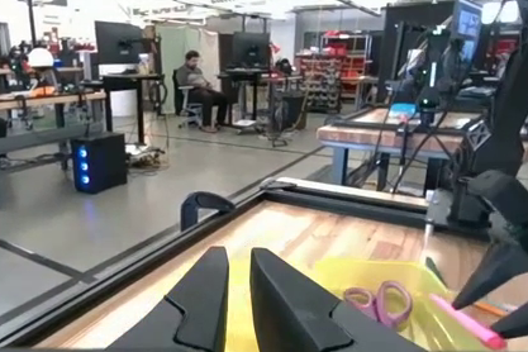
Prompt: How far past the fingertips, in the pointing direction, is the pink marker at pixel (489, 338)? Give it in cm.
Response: Looks like 19.5 centimetres.

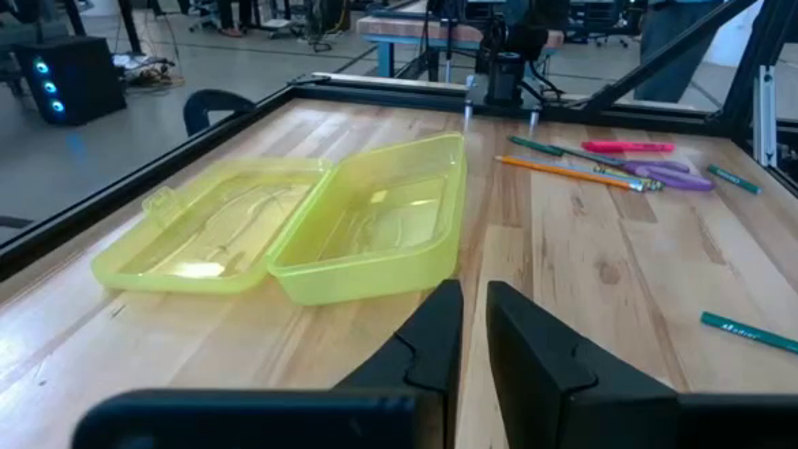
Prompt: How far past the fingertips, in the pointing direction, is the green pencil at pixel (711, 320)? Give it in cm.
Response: Looks like 19.3 centimetres.

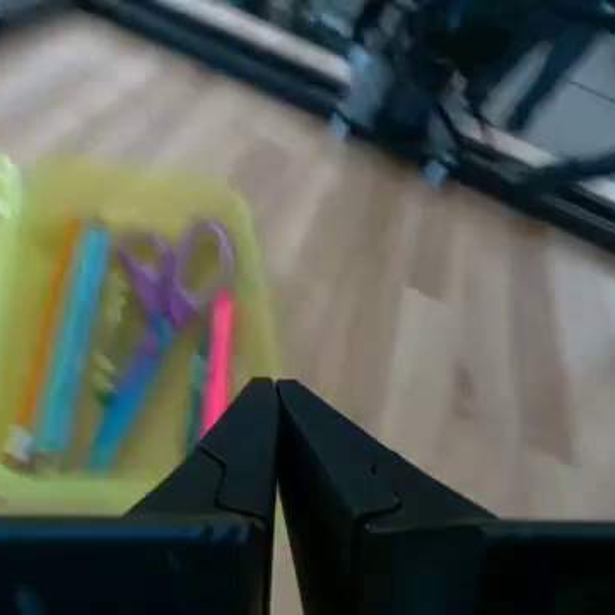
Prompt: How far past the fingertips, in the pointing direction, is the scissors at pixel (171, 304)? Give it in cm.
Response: Looks like 22.6 centimetres.

